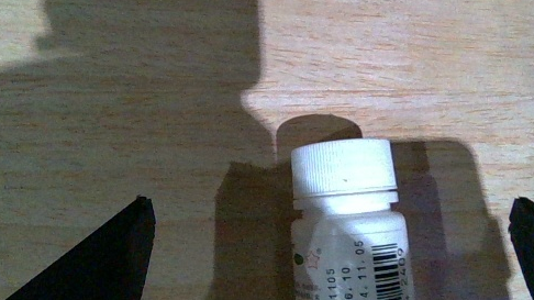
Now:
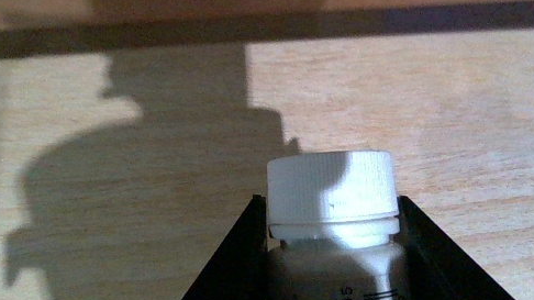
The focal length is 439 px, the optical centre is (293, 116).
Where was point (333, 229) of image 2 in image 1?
moved
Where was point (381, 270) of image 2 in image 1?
moved
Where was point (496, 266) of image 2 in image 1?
out of view
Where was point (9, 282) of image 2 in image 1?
out of view
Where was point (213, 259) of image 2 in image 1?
on the gripper
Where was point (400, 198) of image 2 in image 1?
on the gripper
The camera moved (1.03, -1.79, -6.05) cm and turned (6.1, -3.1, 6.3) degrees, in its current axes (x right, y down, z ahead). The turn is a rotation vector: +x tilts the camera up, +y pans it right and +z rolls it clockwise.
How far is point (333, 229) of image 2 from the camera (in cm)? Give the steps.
Match in image 1: it moved, so can't triangulate
Estimated depth: about 8.1 cm
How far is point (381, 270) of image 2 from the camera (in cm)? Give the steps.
Match in image 1: it moved, so can't triangulate
Estimated depth: about 7.9 cm
